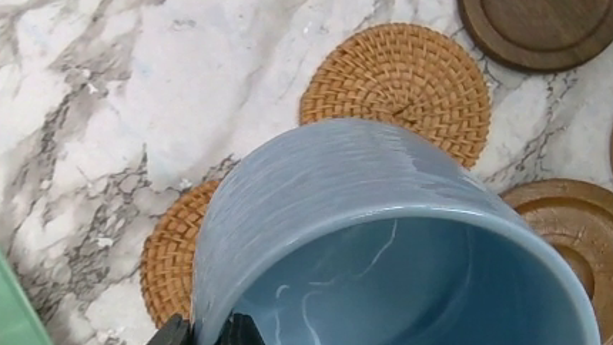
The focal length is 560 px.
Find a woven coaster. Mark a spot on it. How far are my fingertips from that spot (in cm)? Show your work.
Where the fingertips would meet: at (207, 326), depth ~ 14.9 cm
Woven coaster: at (402, 74), depth ~ 29.6 cm
Forward = object depth - fingertip depth = 29.6 - 14.9 = 14.7 cm
Right of the fingertips ~ 9.6 cm
Down from the fingertips ~ -11.5 cm
Straight-line distance = sqrt(forward**2 + right**2 + down**2) = sqrt(14.7**2 + 9.6**2 + (-11.5)**2) = 21.0 cm
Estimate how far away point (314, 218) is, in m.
0.115
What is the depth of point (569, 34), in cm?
28.8
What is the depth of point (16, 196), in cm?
31.6
